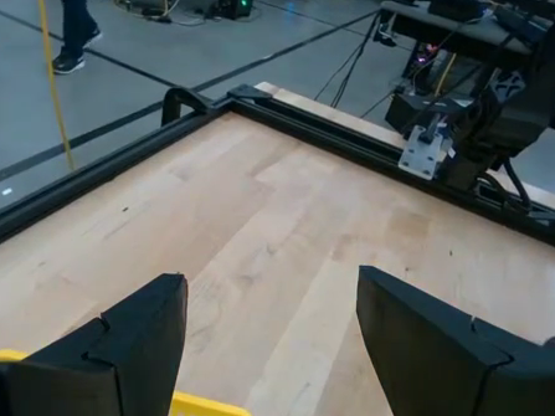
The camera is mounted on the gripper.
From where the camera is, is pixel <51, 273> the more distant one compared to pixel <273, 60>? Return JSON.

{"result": false}

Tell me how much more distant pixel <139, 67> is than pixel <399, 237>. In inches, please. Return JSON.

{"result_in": 92.9}

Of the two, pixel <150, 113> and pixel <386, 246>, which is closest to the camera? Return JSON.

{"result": "pixel <386, 246>"}

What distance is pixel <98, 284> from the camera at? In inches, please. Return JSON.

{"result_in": 12.9}

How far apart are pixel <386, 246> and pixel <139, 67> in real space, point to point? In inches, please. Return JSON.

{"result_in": 112.1}

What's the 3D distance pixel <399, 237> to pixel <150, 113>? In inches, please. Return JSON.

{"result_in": 85.0}

